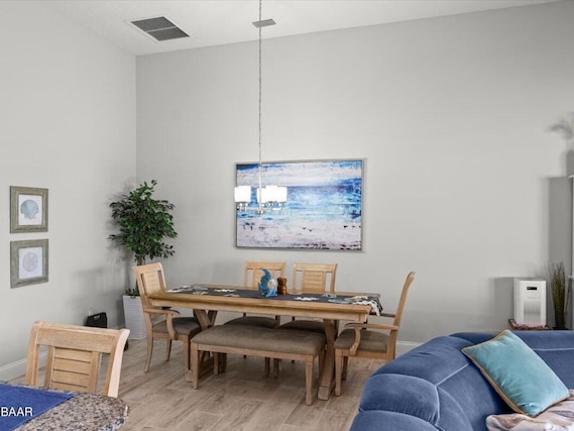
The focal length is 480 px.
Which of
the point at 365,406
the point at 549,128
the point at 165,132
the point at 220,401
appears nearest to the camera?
the point at 365,406

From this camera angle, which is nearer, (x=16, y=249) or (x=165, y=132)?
(x=16, y=249)

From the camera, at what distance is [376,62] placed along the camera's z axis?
16.7 feet

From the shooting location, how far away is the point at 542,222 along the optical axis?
4646 millimetres

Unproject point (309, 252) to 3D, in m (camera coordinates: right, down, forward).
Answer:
(0.24, 0.41, 5.31)

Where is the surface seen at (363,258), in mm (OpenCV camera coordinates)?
(818, 464, 5135)

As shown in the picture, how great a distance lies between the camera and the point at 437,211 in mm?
4925

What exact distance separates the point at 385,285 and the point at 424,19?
2771mm

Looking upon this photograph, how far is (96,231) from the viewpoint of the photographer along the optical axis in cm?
528

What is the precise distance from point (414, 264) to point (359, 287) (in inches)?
24.4

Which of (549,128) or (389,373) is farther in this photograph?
(549,128)

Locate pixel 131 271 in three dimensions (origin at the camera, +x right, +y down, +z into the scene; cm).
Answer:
(-194, 69, 590)

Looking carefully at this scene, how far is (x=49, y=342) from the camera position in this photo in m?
1.90

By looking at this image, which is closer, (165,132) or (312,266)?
(312,266)

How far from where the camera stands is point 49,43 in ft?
15.2

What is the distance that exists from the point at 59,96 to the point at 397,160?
352 cm

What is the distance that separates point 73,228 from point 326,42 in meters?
3.36

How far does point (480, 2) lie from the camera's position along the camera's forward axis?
460 centimetres

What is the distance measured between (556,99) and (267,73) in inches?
116

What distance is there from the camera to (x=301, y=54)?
5339mm

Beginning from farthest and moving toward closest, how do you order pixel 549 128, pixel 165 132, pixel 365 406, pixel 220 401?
pixel 165 132 > pixel 549 128 > pixel 220 401 > pixel 365 406

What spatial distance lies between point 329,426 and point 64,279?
3102mm

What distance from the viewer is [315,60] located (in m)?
5.30
